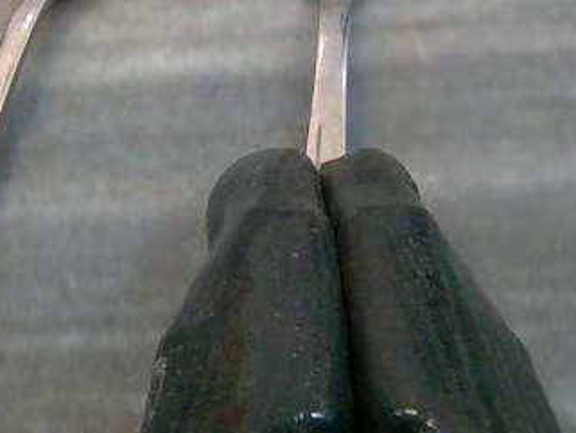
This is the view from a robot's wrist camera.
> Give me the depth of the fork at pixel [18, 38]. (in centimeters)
12.7 cm
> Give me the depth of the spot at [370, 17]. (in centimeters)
13.5 cm
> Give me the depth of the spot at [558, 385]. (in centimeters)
9.8 cm
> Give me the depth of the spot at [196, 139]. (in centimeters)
11.9 cm
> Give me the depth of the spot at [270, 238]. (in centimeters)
7.3 cm
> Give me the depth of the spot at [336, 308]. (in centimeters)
6.8 cm
